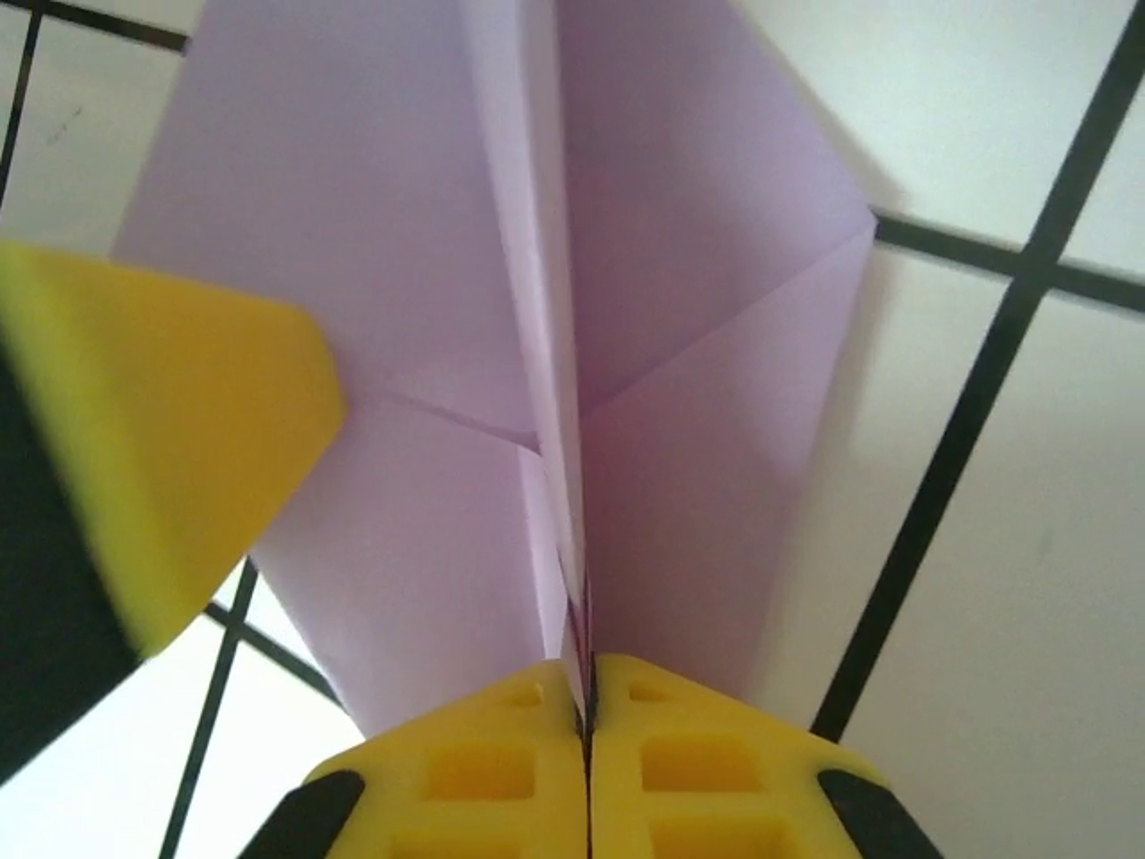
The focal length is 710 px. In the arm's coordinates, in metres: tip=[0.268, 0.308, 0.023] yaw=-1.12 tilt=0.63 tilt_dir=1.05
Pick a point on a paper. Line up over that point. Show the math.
Paper: pixel (569, 233)
Where the gripper would land: (621, 669)
Gap right in the image ≈ -0.004 m
Gap up in the image ≈ 0.064 m
Image right, in the arm's axes = (cos(yaw), sin(yaw)) = (cos(-1.12), sin(-1.12)) = (0.436, -0.900)
Image up, in the arm's axes = (-sin(yaw), cos(yaw)) = (0.900, 0.436)
Move = gap right * image right + gap up * image up = -0.004 * (0.436, -0.900) + 0.064 * (0.900, 0.436) = (0.056, 0.032) m
Goal = tip + move = (0.268, 0.308) + (0.056, 0.032) = (0.324, 0.340) m
Length of the move = sqrt(0.056^2 + 0.032^2) = 0.064 m
Lined up before moving (within 0.02 m)? 0.064 >= 0.02, so no
